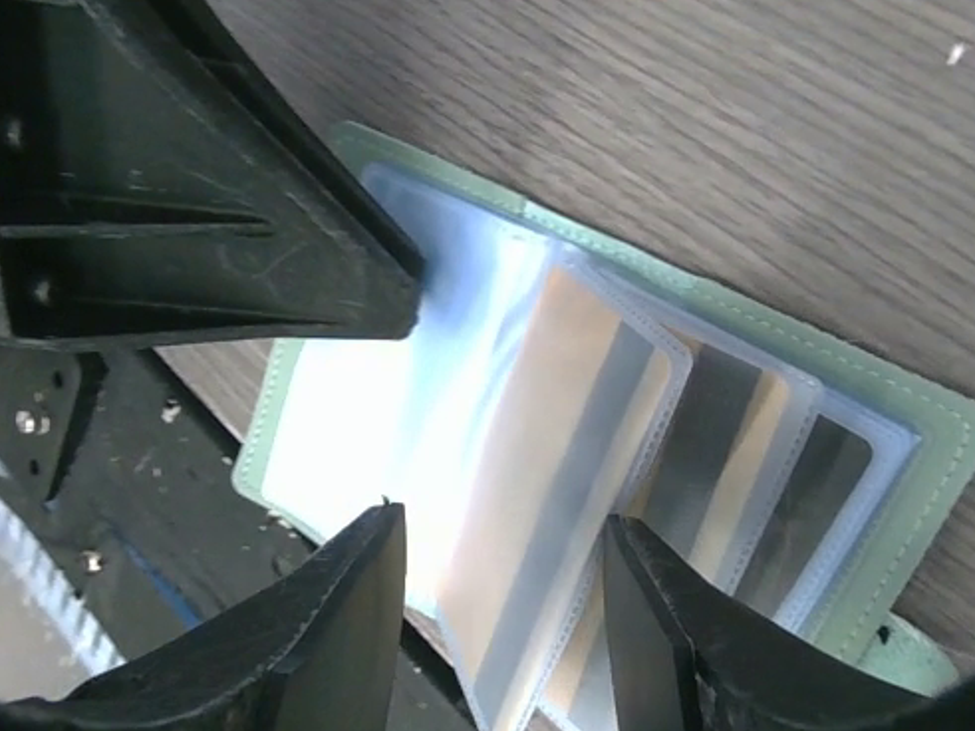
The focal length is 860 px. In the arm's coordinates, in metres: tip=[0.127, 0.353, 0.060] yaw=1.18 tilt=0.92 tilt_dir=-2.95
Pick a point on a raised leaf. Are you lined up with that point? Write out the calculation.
Raised leaf: at (551, 453)
Going straight down, the gripper lands at: (543, 514)
Error right in the image ~ 0.000 m
Error up in the image ~ 0.011 m
Image right, in the arm's axes = (cos(yaw), sin(yaw)) = (cos(1.18), sin(1.18)) = (0.381, 0.925)
Image up, in the arm's axes = (-sin(yaw), cos(yaw)) = (-0.925, 0.381)
Move = error right * image right + error up * image up = 0.000 * (0.381, 0.925) + 0.011 * (-0.925, 0.381) = (-0.010, 0.004) m
Goal = tip + move = (0.127, 0.353) + (-0.010, 0.004) = (0.117, 0.357) m
Distance to move = sqrt((-0.010)**2 + 0.004**2) = 0.011 m
Lined up (within 0.02 m)? 0.011 < 0.02, so yes
